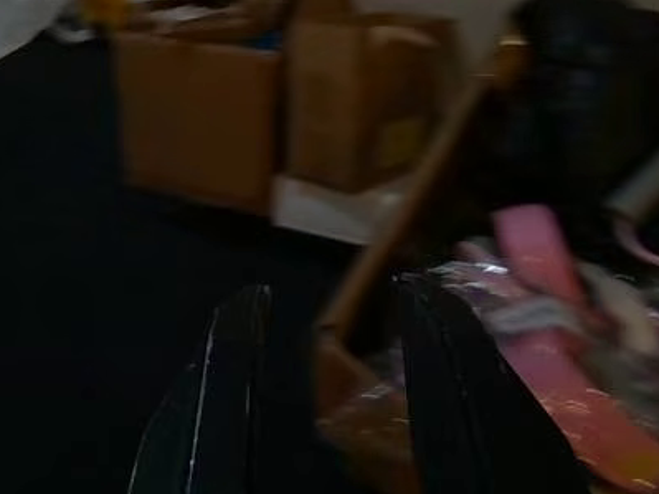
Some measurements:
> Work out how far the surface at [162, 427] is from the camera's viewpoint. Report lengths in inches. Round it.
3in from the camera.
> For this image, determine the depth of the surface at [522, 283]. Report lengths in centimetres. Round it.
Depth: 54cm.
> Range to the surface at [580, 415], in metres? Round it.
0.46m, roughly.
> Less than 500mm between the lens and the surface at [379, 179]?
Nope.
